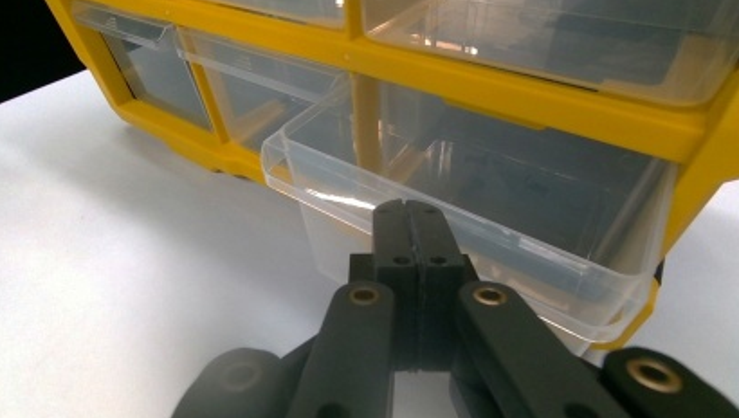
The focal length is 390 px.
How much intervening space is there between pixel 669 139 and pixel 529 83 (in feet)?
0.136

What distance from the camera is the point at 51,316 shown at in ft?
0.687

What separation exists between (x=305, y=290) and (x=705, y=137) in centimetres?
17.7

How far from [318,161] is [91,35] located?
0.272 meters

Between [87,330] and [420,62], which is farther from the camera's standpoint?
[87,330]

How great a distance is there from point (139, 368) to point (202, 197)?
11.9 cm

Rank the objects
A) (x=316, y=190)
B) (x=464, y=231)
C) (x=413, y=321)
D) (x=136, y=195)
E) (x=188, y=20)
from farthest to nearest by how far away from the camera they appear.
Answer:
(x=136, y=195)
(x=188, y=20)
(x=316, y=190)
(x=464, y=231)
(x=413, y=321)

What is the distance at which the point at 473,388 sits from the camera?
2.73 inches

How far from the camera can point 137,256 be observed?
23.6 cm

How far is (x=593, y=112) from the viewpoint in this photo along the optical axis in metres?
0.114

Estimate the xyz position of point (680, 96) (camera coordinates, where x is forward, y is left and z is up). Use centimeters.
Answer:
(10.3, -8.3, 3.0)

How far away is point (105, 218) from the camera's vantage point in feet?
0.855

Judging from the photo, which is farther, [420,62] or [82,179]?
[82,179]

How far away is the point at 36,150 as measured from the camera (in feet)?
1.049

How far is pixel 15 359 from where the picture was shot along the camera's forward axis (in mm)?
193

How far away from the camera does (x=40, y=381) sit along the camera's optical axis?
185mm

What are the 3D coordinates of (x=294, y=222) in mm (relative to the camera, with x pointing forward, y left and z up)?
(249, 47, -9)
